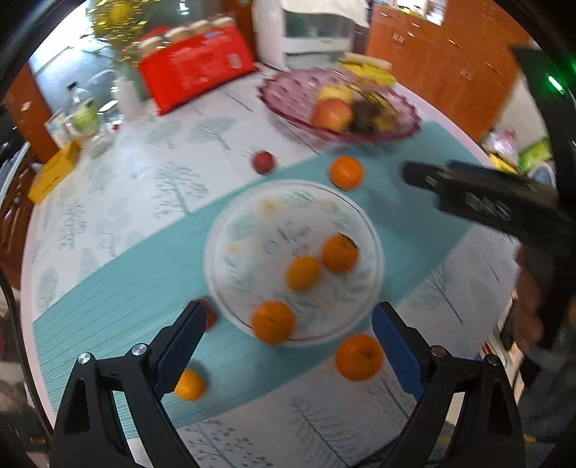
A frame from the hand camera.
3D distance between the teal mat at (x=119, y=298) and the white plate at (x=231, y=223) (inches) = 7.0
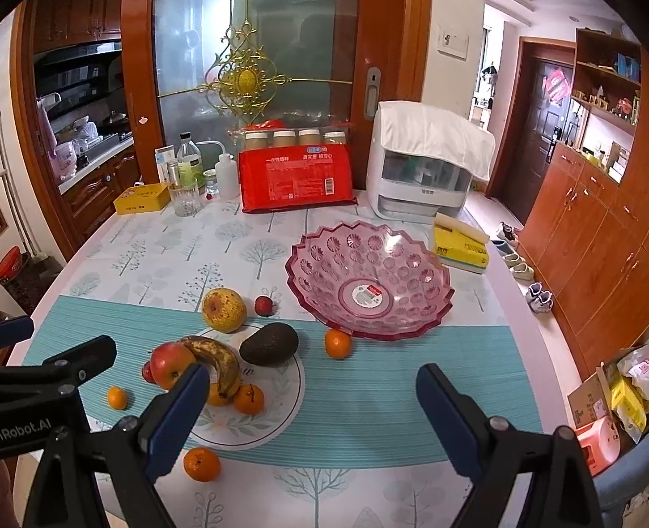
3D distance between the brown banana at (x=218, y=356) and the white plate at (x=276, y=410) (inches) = 4.2
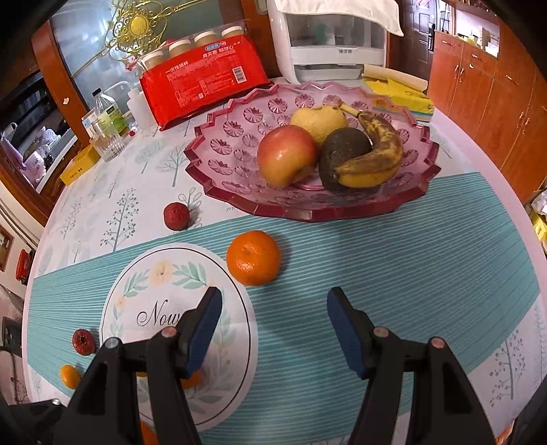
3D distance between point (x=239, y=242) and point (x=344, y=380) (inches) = 5.6
